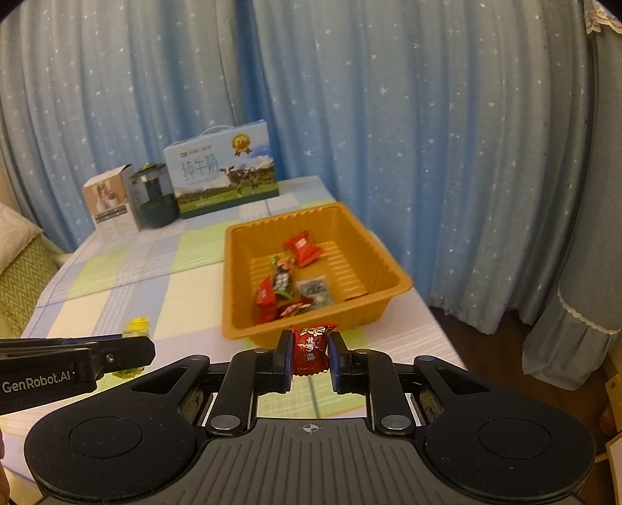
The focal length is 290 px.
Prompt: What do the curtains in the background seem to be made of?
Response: Fabric

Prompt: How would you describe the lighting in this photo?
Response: The room is lit by soft, fairly dim indoor light, with some daylight seeming to come through the curtains.

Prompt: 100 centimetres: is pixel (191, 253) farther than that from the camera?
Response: no

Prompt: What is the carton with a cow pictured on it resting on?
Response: The table with the checkered cloth

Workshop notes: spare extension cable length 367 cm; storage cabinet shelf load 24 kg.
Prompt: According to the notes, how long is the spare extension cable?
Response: The spare extension cable is 367 cm long.

